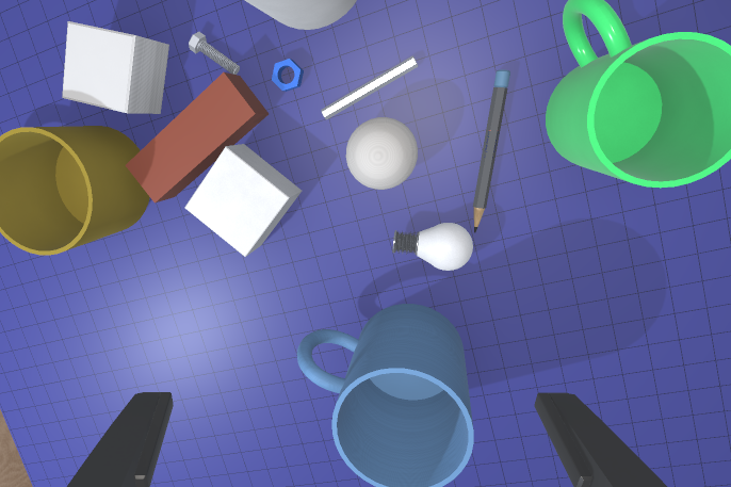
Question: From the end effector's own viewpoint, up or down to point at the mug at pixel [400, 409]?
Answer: down

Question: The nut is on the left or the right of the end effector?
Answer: left

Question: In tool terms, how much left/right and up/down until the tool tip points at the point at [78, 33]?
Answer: 165 millimeters left, then 33 millimeters up

